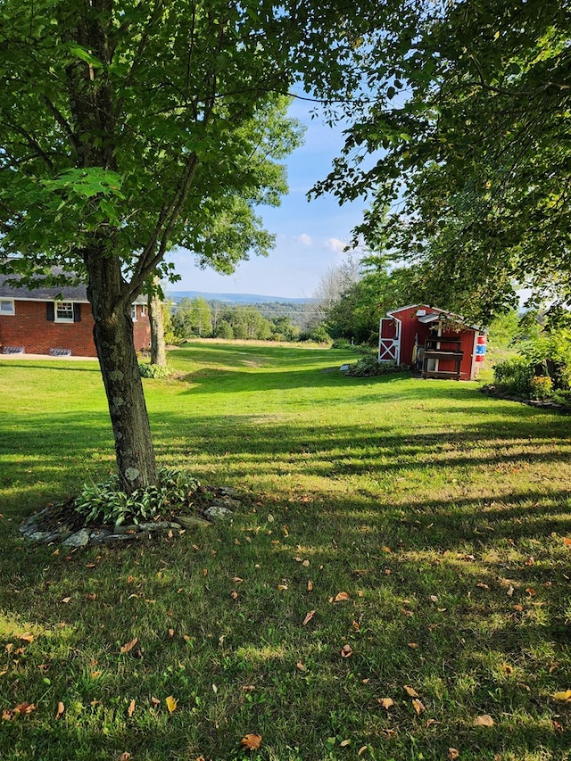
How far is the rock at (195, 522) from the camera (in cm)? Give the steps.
Opposite edges: (178, 522), (210, 522)
True span ≈ 33.7 cm
Span in pixels = 210 - 178 = 32 px
Focal length ≈ 430 px
Depth = focal length · true span / span in pixels = 430 · 33.7 / 32 = 452.8 cm
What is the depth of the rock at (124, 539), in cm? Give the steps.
Opposite edges: (103, 539), (141, 539)
True span ≈ 36.4 cm
Span in pixels = 141 - 103 = 38 px
Depth = focal length · true span / span in pixels = 430 · 36.4 / 38 = 411.9 cm
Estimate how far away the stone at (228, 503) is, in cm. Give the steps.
Opposite edges: (215, 499), (239, 507)
True span ≈ 29.3 cm
Span in pixels = √((239 - 215)² + (507 - 499)²) = 25 px
Depth = focal length · true span / span in pixels = 430 · 29.3 / 25 = 504.0 cm
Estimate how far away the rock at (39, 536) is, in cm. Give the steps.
Opposite edges: (24, 536), (50, 536)
True span ≈ 26.0 cm
Span in pixels = 50 - 24 = 26 px
Depth = focal length · true span / span in pixels = 430 · 26.0 / 26 = 430.0 cm
